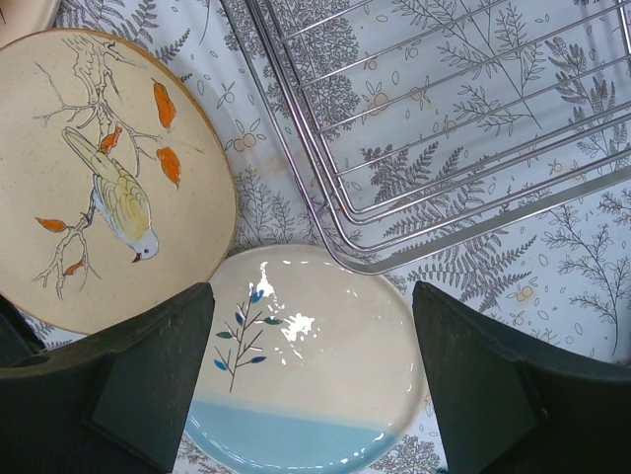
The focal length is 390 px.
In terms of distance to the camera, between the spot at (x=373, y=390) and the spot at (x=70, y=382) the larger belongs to the spot at (x=373, y=390).
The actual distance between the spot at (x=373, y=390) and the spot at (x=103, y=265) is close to 22.9 cm.
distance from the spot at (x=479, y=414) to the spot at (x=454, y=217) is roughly 21.4 cm
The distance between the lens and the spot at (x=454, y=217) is 28.5 cm.
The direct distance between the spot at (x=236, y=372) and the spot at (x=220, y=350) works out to 2.3 cm.
